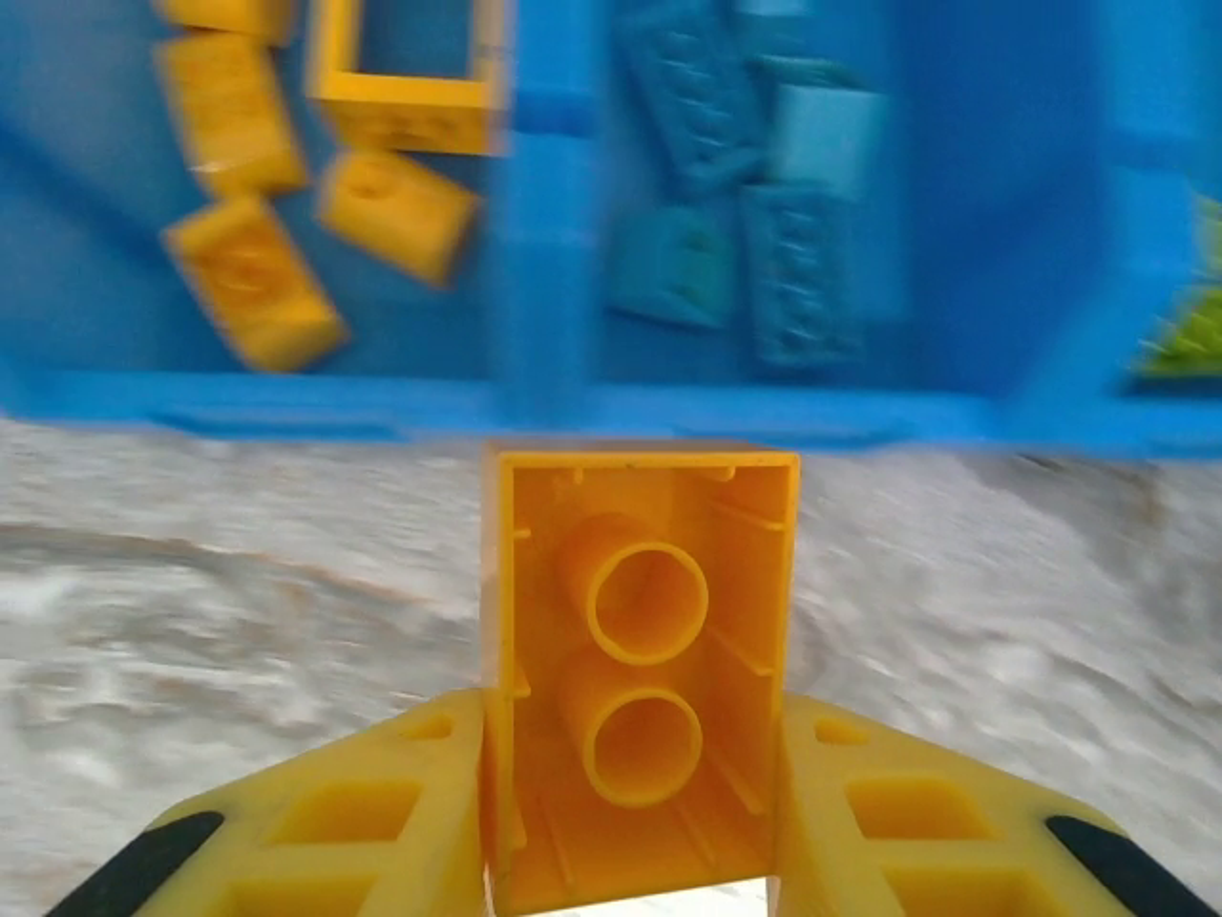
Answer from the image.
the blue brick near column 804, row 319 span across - 34 mm.
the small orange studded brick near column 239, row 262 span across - 34 mm.
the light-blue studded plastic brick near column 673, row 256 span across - 44 mm.
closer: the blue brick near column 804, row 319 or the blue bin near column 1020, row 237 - The blue bin.
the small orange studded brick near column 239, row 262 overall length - 60 mm.
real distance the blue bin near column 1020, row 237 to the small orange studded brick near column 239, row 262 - 248 mm.
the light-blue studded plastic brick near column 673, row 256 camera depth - 261 mm.
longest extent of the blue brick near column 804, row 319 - 67 mm.
